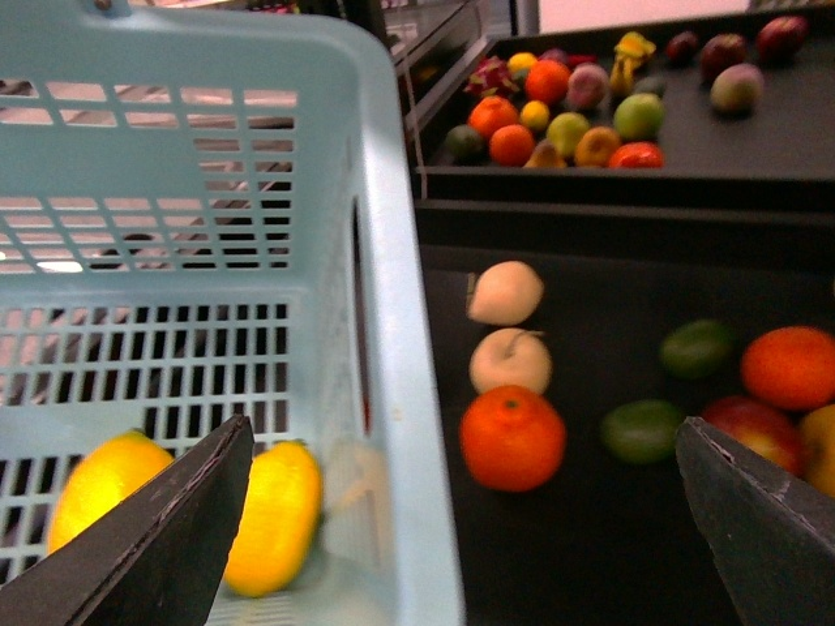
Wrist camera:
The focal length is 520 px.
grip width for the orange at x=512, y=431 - 0.098 m
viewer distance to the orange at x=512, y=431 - 0.467 m
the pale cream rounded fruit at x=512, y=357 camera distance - 0.570 m
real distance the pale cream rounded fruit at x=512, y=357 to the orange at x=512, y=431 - 0.120 m
